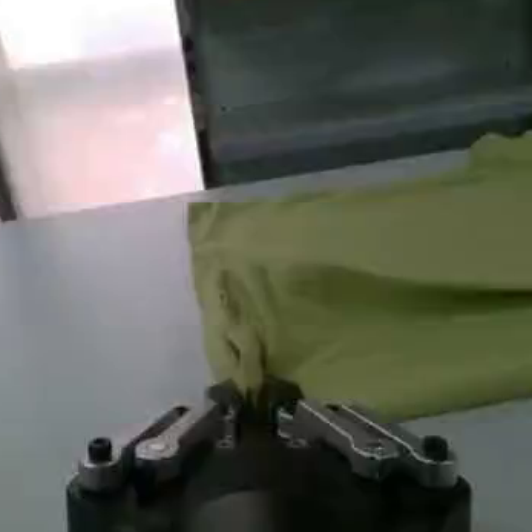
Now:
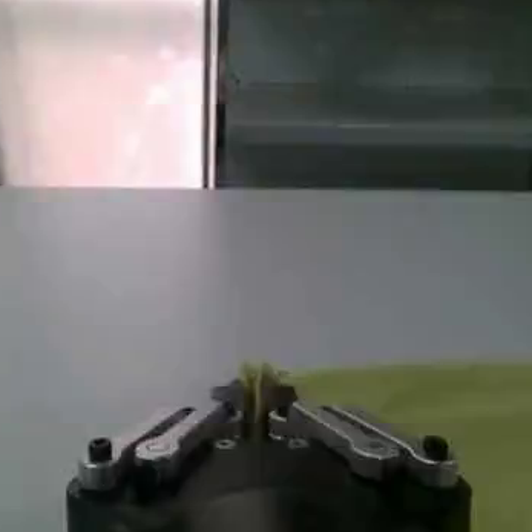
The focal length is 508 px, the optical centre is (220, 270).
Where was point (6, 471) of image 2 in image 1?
[17, 387]
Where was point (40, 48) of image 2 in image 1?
[44, 112]
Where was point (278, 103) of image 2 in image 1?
[261, 121]
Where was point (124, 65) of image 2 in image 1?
[121, 113]
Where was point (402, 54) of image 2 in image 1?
[372, 56]
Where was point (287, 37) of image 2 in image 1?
[262, 61]
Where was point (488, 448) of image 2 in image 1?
[373, 322]
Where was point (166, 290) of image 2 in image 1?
[140, 267]
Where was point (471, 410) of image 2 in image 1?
[364, 301]
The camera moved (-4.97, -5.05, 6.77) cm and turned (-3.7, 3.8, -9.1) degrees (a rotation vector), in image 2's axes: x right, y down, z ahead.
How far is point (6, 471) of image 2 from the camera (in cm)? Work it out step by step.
Match in image 1: (17, 387)
Lens distortion: small
Without the rotation = (17, 387) rotated by (3.7, -3.8, 9.1) degrees = (-34, 319)
Disparity in y = 319 - 471 = -152 px
Pixels from centre = 319 - 270 = 49 px
Depth = (focal length * move down - pixels from centre * move ahead) / disparity = (508 * (-5.05) - 49 * 6.77) / (-152) = (-2565.4 - 331.73) / (-152) = -2897.13 / (-152) = 19.1 cm
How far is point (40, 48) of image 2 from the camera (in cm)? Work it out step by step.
Match in image 1: (44, 112)
Lens distortion: small
Without the rotation = (44, 112) rotated by (3.7, -3.8, 9.1) degrees = (32, 41)
Disparity in x = 32 - 40 = -8 px, too small to triangulate
Depth by eye ≈ 145.3 cm
